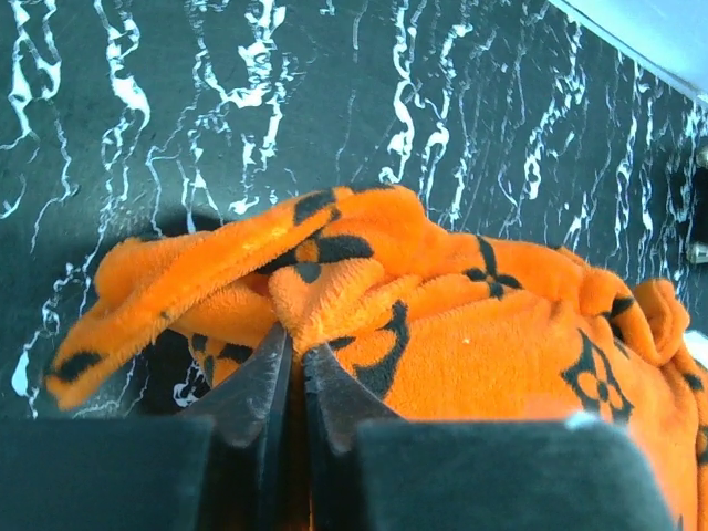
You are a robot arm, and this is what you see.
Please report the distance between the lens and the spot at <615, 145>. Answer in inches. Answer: Estimated at 22.9 inches.
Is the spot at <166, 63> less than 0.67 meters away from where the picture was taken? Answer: Yes.
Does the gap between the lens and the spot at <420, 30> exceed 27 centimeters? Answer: Yes.
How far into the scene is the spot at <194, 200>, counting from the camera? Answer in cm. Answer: It's 32.0 centimeters away.
